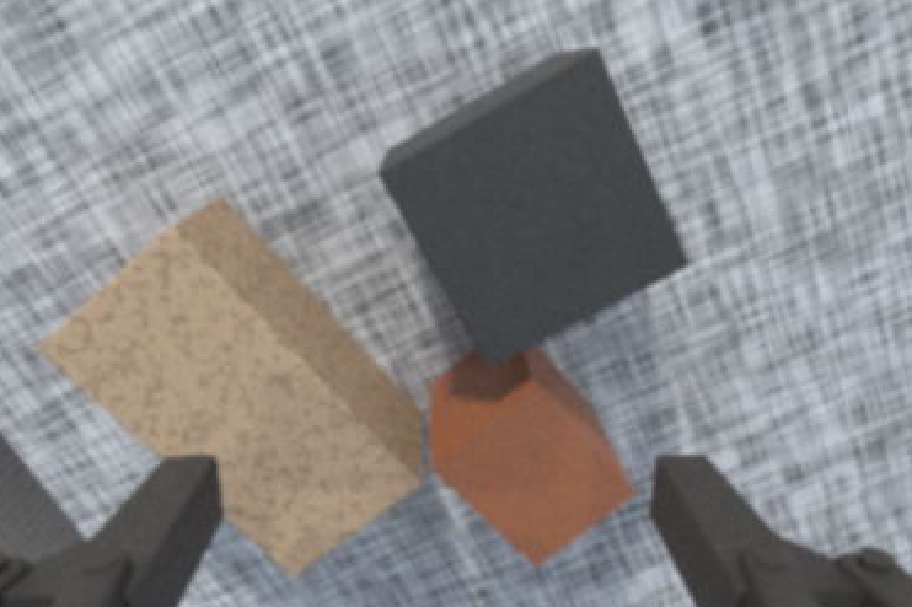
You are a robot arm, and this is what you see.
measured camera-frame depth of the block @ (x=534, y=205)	17 cm
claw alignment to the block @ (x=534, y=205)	2 cm to the right, 5 cm up
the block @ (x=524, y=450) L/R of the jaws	Right
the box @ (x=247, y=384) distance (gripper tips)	7 cm
